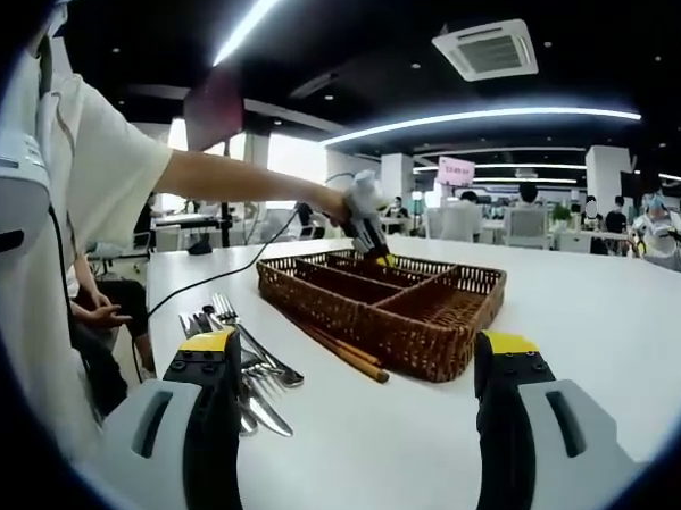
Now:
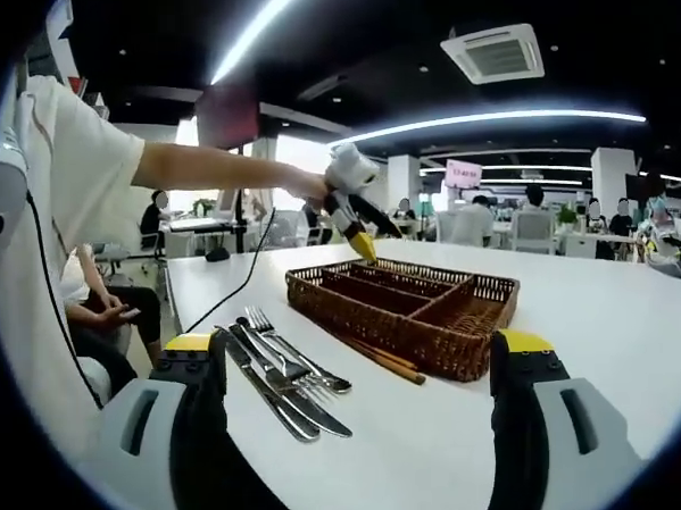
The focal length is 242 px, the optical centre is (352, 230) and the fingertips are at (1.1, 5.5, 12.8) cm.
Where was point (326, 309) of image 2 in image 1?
[295, 299]
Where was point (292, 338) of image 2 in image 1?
[253, 326]
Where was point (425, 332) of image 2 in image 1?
[391, 322]
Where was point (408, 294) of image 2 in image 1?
[380, 284]
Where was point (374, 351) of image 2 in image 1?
[336, 343]
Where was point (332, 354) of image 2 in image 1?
[291, 345]
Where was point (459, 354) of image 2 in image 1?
[429, 349]
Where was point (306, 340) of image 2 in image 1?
[267, 329]
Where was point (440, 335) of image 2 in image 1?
[407, 326]
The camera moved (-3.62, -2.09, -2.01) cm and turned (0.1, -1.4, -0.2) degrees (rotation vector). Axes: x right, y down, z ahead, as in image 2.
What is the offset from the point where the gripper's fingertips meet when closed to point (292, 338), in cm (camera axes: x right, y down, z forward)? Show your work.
Same point in image 1: (253, 326)
Lens distortion: too large to triangulate
Depth by eye ~ 28.4 cm
Right of the camera ~ -7.9 cm
Down from the camera ~ 14.0 cm
Offset = (right, down, depth) - fingertips = (-7.9, 14.0, 28.4) - (1.1, 5.5, 12.8) = (-9.0, 8.5, 15.6) cm
If I closed now, would that point be between the fingertips? no
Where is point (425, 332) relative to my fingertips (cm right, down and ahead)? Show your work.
Same point in image 1: (391, 322)
Lens distortion: too large to triangulate
Depth by eye ~ 22.0 cm
Right of the camera ~ 7.3 cm
Down from the camera ~ 10.2 cm
Offset = (right, down, depth) - fingertips = (7.3, 10.2, 22.0) - (1.1, 5.5, 12.8) = (6.2, 4.7, 9.2) cm
If I closed now, would that point be between the fingertips? no
